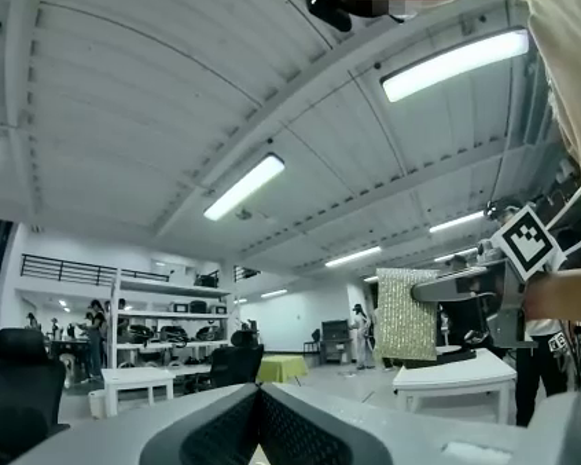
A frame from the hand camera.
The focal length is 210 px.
<question>For this image, is the surface at 208,288 less than 6.6 m away from the camera?</question>
<answer>Yes</answer>
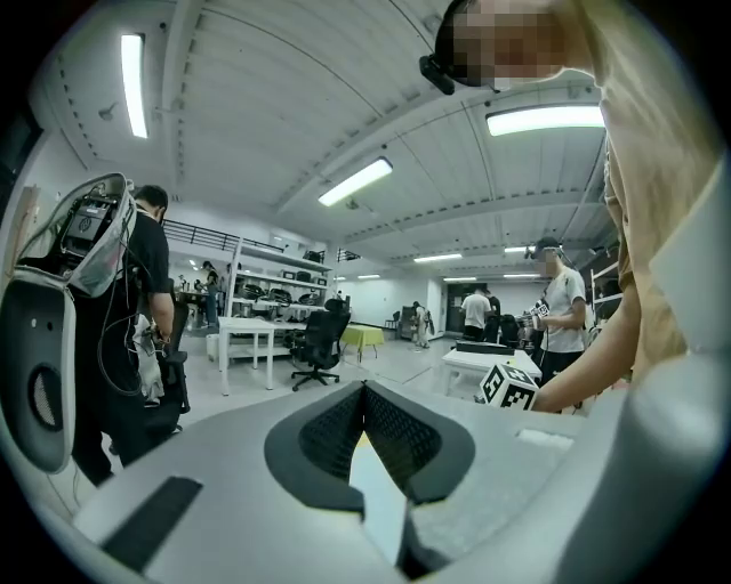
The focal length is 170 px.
<question>For this image, is the surface at 256,324 less than 3 m away from the camera?</question>
<answer>Yes</answer>
